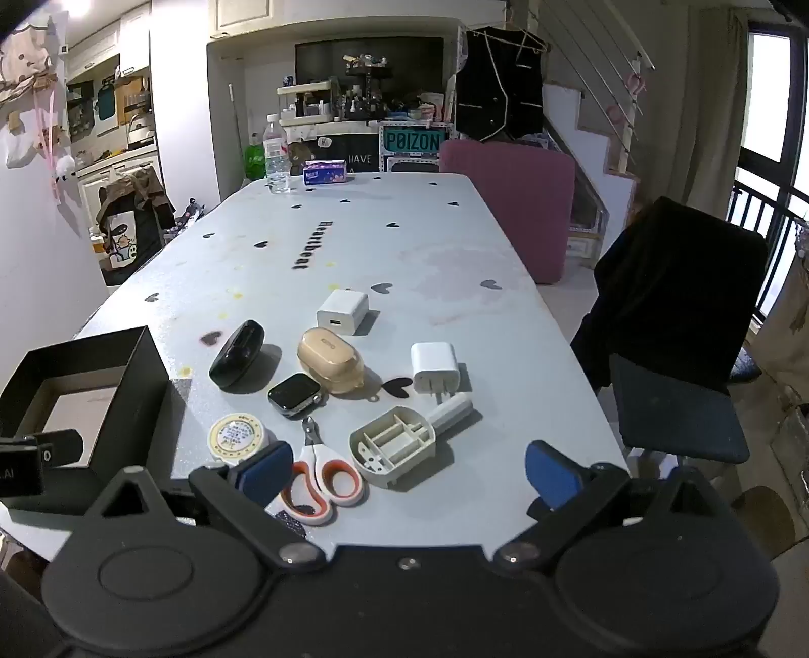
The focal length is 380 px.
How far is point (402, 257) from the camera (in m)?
0.573
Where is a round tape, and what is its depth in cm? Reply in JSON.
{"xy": [237, 435], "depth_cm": 27.2}
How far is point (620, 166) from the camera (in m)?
1.820
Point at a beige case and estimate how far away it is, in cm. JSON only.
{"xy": [329, 365], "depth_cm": 31.6}
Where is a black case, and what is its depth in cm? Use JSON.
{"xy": [237, 353], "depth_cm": 32.3}
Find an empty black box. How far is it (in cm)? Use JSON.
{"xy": [147, 374], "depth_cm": 28.9}
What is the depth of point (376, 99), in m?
1.734
